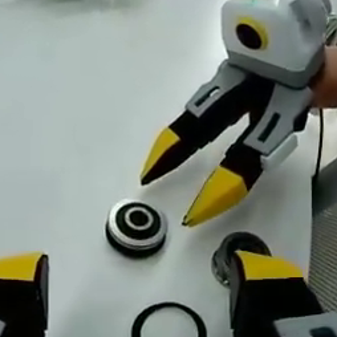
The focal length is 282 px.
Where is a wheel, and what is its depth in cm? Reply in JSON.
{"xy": [136, 224], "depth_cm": 18.1}
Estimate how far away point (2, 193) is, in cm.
19.8
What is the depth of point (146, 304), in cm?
15.3
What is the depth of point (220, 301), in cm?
16.0
